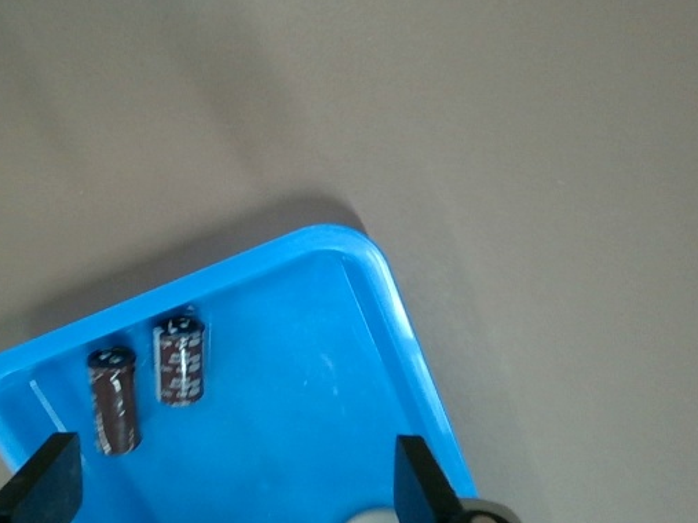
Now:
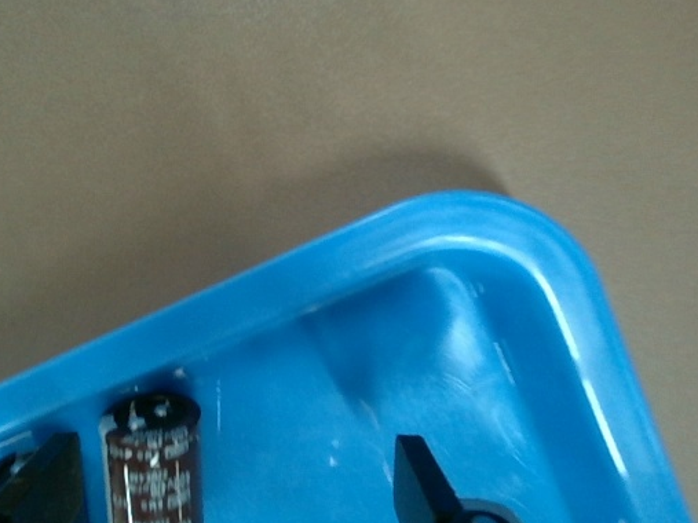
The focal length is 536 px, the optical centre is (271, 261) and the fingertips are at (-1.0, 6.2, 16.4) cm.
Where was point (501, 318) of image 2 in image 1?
[355, 281]
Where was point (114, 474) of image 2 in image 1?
[163, 354]
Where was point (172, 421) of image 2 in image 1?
[192, 329]
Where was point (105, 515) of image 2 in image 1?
[155, 378]
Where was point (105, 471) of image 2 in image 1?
[156, 353]
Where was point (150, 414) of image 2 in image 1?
[179, 327]
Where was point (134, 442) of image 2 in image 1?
[173, 338]
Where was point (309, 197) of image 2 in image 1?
[260, 220]
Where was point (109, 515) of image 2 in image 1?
[158, 377]
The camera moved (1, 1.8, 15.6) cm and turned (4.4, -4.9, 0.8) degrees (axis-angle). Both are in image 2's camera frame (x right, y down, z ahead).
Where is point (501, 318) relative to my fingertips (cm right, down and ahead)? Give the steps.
Match in image 1: (355, 281)
Lens distortion: small
With the camera's turn undone = (355, 281) rotated by (-4.4, 4.9, -0.8) degrees = (404, 322)
Shift in x = 404 − 501 = -97 px
Pixels from centre = 404 − 271 = 133 px
Depth = (focal length × move right − pixels from centre × move ahead) ÷ shift = (536 × 1 − 133 × 15.6) ÷ (-97) = (536 − 2074.8) ÷ (-97) = -1538.8 ÷ (-97) = 15.9 cm
Right of the camera = (x − centre x) × depth ÷ focal length = (501 − 271) × 15.9 ÷ 536 = 6.8 cm
Down from the camera = (y − centre y) × depth ÷ focal length = (318 − 261) × 15.9 ÷ 536 = 1.7 cm
From the fingertips = (right, down, depth) − fingertips = (6.8, 1.7, 15.9) − (-1.0, 6.2, 16.4) = (7.8, -4.5, -0.5) cm
Would closing now pinch that exact spot? no
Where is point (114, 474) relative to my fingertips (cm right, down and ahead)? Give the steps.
Match in image 1: (163, 354)
Lens distortion: small
With the camera's turn undone = (163, 354) rotated by (-4.4, 4.9, -0.8) degrees = (210, 397)
Shift in x = 210 − 114 = 96 px
Pixels from centre = 210 − 271 = -61 px
Depth = (focal length × move right − pixels from centre × move ahead) ÷ shift = (536 × 1 − (-61) × 15.6) ÷ 96 = (536 − (-951.6)) ÷ 96 = 1487.6 ÷ 96 = 15.5 cm
Right of the camera = (x − centre x) × depth ÷ focal length = (114 − 271) × 15.5 ÷ 536 = -4.5 cm
Down from the camera = (y − centre y) × depth ÷ focal length = (474 − 261) × 15.5 ÷ 536 = 6.2 cm
From the fingertips = (right, down, depth) − fingertips = (-4.5, 6.2, 15.5) − (-1.0, 6.2, 16.4) = (-3.5, 0.0, -0.9) cm
Would closing now pinch that exact spot? maybe
